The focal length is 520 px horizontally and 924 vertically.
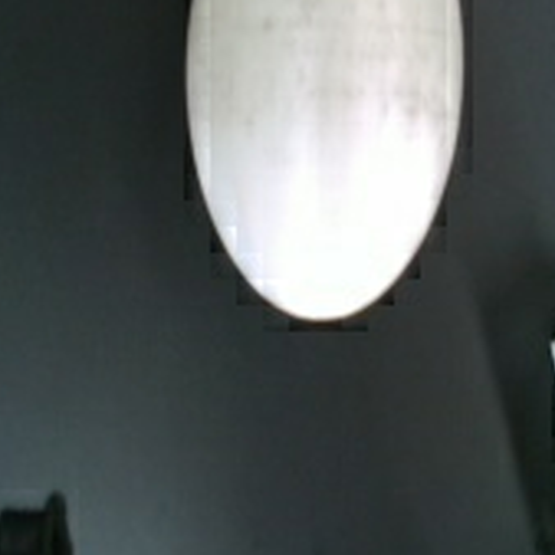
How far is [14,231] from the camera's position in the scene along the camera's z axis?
0.15 metres

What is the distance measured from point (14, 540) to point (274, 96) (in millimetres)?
57

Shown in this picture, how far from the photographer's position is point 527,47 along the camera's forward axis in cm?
15.4

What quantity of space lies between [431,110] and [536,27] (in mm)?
77

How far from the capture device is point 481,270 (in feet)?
0.54

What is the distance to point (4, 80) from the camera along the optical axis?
0.14 m

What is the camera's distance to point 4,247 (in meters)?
0.15

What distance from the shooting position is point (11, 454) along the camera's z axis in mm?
157

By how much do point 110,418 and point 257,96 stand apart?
92 mm

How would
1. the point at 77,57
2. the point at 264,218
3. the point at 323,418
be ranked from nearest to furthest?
the point at 264,218
the point at 77,57
the point at 323,418

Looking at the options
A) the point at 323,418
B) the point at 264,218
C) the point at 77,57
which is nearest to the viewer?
the point at 264,218

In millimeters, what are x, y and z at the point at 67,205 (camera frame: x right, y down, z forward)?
(-60, -12, 147)

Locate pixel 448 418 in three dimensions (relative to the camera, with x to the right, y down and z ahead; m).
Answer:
(0.056, 0.026, 0.171)

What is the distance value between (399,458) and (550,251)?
0.06 meters

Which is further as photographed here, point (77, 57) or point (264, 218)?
point (77, 57)

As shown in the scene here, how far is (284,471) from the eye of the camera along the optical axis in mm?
168

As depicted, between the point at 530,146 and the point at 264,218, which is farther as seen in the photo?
the point at 530,146

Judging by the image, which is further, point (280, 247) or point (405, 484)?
point (405, 484)

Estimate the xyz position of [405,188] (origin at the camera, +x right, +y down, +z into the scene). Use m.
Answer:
(0.024, -0.009, 0.098)

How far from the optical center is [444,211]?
159mm

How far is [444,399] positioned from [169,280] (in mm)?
91

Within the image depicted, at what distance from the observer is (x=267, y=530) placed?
0.17 metres

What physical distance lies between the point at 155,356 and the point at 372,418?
0.07 meters
